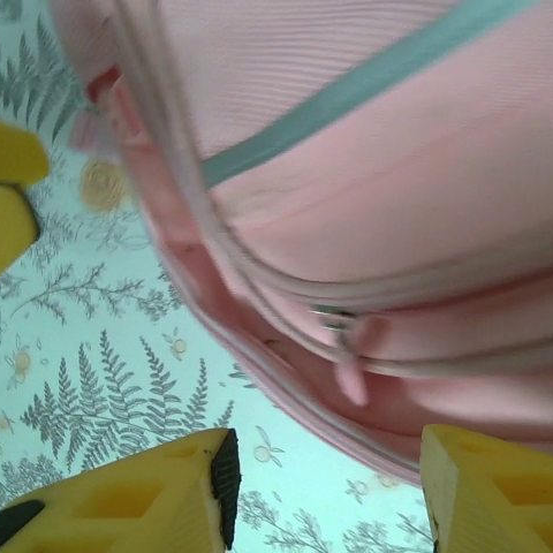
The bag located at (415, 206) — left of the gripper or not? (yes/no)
no
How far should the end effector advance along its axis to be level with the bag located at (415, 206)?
0.049 metres
